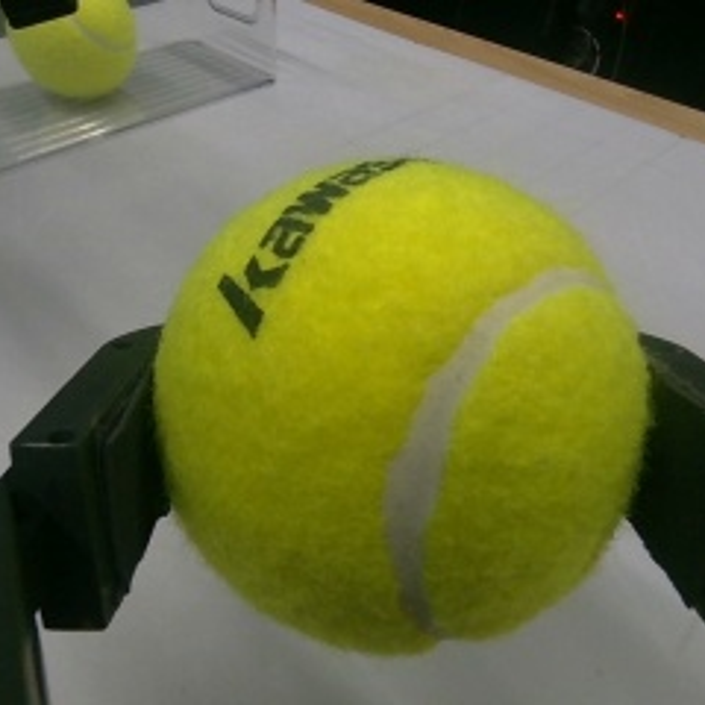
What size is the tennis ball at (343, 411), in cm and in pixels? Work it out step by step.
True size ~ 5.0 cm
Edge pixels: (158, 432), (643, 378)
Size in pixels = sqrt((643 - 158)**2 + (432 - 378)**2) = 488 px
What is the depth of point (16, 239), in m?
0.263
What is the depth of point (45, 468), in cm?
6.2
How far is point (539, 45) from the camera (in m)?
1.463
